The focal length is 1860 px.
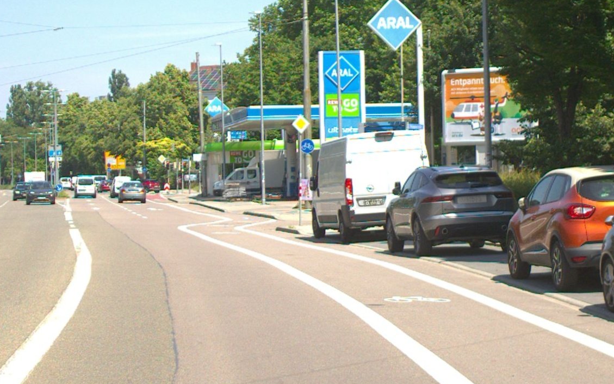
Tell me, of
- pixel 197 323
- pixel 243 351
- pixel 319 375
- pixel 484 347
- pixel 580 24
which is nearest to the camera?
pixel 319 375

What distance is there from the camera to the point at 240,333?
17.8 m

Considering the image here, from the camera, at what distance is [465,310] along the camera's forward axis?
21672 millimetres

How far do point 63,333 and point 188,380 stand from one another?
13.1 feet

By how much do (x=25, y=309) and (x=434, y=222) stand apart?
14406 mm

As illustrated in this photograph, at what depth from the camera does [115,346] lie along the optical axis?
1639 cm

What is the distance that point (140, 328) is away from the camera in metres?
18.5

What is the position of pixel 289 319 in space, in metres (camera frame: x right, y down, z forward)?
(-0.19, 1.35, 19.87)

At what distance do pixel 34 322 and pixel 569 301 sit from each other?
7514 mm

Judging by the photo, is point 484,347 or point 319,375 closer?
point 319,375

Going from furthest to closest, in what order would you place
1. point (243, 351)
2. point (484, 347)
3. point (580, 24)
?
1. point (580, 24)
2. point (484, 347)
3. point (243, 351)

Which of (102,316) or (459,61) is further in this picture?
(459,61)

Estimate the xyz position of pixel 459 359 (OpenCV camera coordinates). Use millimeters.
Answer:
(1293, 1411, 15806)

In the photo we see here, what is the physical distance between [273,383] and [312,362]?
1.59 m

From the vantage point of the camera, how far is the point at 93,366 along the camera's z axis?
14598 millimetres

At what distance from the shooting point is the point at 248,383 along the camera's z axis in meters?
13.5

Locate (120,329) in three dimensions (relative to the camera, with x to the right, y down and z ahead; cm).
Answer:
(-184, 135, 1828)

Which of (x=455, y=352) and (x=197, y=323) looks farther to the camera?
(x=197, y=323)

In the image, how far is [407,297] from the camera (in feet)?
77.4

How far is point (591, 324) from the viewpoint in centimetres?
1984

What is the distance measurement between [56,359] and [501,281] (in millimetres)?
13143

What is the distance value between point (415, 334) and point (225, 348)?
2595mm

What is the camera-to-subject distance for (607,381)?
1440 cm
